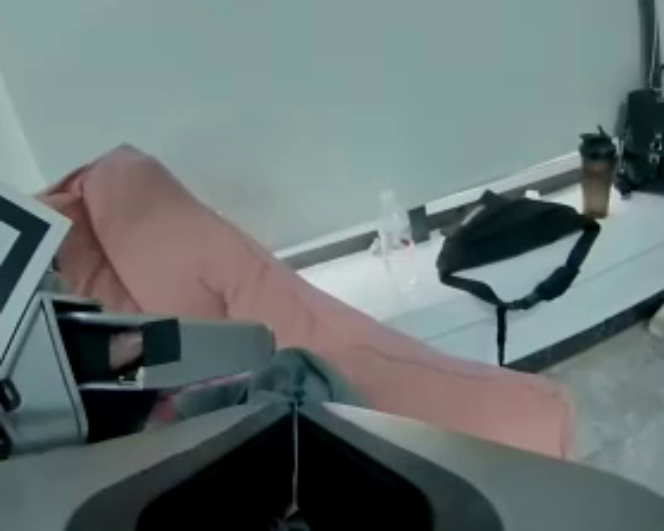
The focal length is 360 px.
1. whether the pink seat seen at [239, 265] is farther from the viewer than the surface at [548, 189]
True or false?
False.
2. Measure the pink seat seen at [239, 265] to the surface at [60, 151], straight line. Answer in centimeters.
Around 56.4cm.
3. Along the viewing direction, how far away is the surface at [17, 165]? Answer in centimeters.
Around 62.8cm.
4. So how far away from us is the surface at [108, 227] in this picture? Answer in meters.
Around 0.481m.
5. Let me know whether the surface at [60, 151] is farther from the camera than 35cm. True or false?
True.
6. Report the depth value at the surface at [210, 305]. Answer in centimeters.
Around 47.9cm.
